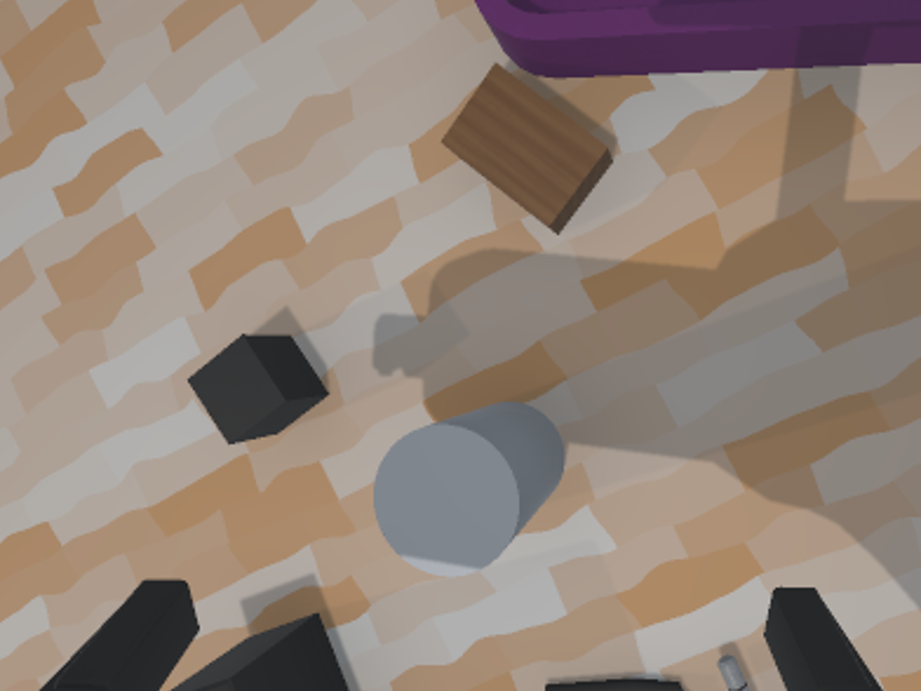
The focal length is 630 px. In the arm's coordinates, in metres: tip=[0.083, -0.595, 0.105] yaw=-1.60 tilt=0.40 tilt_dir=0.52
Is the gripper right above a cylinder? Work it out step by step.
Cylinder: at (466, 485)
Where the gripper would land: (571, 489)
Offset right in the picture: about -0.016 m
Offset up in the picture: about 0.016 m
Picture right, in the arm's axes = (cos(yaw), sin(yaw)) = (cos(-1.60), sin(-1.60)) = (-0.029, -1.000)
Picture up, in the arm's axes = (-sin(yaw), cos(yaw)) = (1.000, -0.029)
Move = offset right * picture right + offset up * picture up = -0.016 * (-0.029, -1.000) + 0.016 * (1.000, -0.029) = (0.016, 0.016) m
Goal = tip + move = (0.083, -0.595) + (0.016, 0.016) = (0.099, -0.579) m
Length of the move = sqrt(0.016^2 + 0.016^2) = 0.023 m
Lined up (within 0.02 m)? 0.023 >= 0.02, so no
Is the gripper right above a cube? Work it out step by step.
Cube: at (257, 386)
Where the gripper would land: (571, 489)
Offset right in the picture: about -0.103 m
Offset up in the picture: about 0.035 m
Picture right, in the arm's axes = (cos(yaw), sin(yaw)) = (cos(-1.60), sin(-1.60)) = (-0.029, -1.000)
Picture up, in the arm's axes = (-sin(yaw), cos(yaw)) = (1.000, -0.029)
Move = offset right * picture right + offset up * picture up = -0.103 * (-0.029, -1.000) + 0.035 * (1.000, -0.029) = (0.038, 0.102) m
Goal = tip + move = (0.083, -0.595) + (0.038, 0.102) = (0.121, -0.493) m
Length of the move = sqrt(0.038^2 + 0.102^2) = 0.109 m
Lined up (within 0.02 m)? 0.109 >= 0.02, so no
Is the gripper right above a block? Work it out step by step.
Block: at (527, 149)
Where the gripper would land: (571, 489)
Offset right in the picture: about -0.014 m
Offset up in the picture: about 0.113 m
Picture right, in the arm's axes = (cos(yaw), sin(yaw)) = (cos(-1.60), sin(-1.60)) = (-0.029, -1.000)
Picture up, in the arm's axes = (-sin(yaw), cos(yaw)) = (1.000, -0.029)
Move = offset right * picture right + offset up * picture up = -0.014 * (-0.029, -1.000) + 0.113 * (1.000, -0.029) = (0.113, 0.011) m
Goal = tip + move = (0.083, -0.595) + (0.113, 0.011) = (0.196, -0.584) m
Length of the move = sqrt(0.113^2 + 0.011^2) = 0.114 m
Lined up (within 0.02 m)? 0.114 >= 0.02, so no
